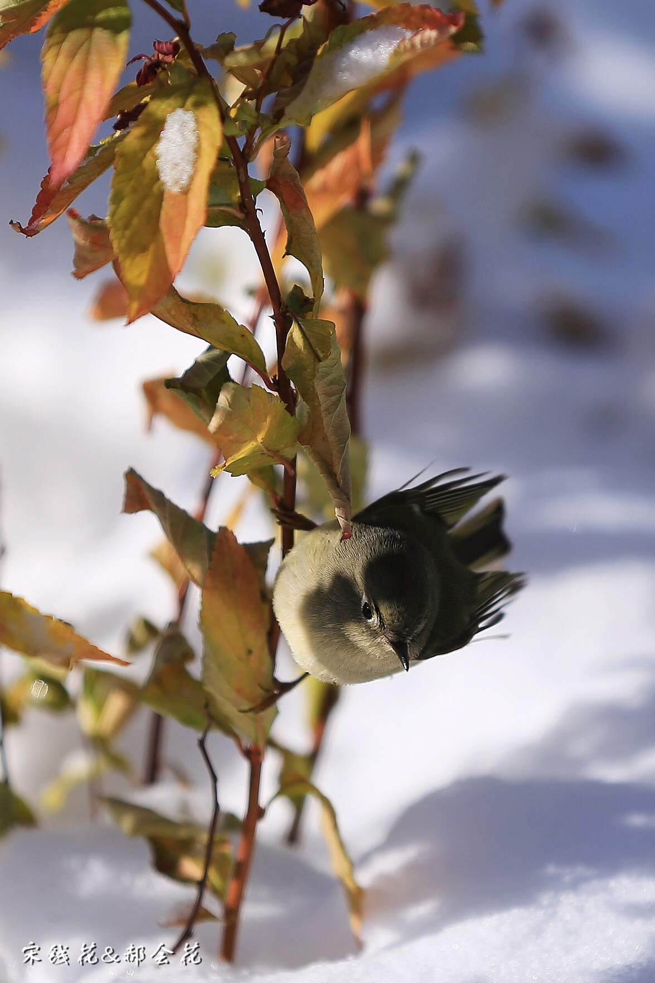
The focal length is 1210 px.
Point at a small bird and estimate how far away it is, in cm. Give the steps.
Location: (395, 582)
Opposite edges: (289, 641), (503, 517)
Span in the image = √((503 - 289)² + (641 - 517)²) = 247 px
Physical span ≈ 6.7 cm
Depth = focal length × physical span / span in the image = 1210 × 6.7 / 247 = 32.8 cm
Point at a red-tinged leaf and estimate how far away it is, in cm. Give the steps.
Location: (157, 181)
Opposite edges: (130, 321), (194, 78)
Span in the image = √((194 - 130)² + (321 - 78)²) = 251 px
Physical span ≈ 5.5 cm
Depth = focal length × physical span / span in the image = 1210 × 5.5 / 251 = 26.5 cm
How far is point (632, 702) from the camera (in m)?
0.47
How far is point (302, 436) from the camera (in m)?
0.31
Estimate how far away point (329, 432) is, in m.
0.30
